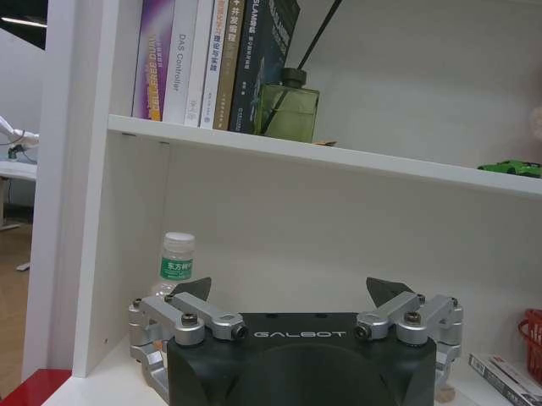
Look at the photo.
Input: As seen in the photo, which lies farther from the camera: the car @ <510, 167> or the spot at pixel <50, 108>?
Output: That would be the spot at pixel <50, 108>.
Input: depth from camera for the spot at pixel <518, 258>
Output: About 0.560 metres from the camera.
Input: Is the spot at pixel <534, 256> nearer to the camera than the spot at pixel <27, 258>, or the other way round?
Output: The nearer one is the spot at pixel <534, 256>.
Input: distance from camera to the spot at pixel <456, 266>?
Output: Approximately 0.564 metres.
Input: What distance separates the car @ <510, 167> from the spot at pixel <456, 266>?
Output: roughly 0.250 metres
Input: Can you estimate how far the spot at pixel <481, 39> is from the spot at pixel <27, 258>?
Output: I'd say 3.065 metres.
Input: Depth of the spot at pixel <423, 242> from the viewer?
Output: Approximately 0.562 metres.
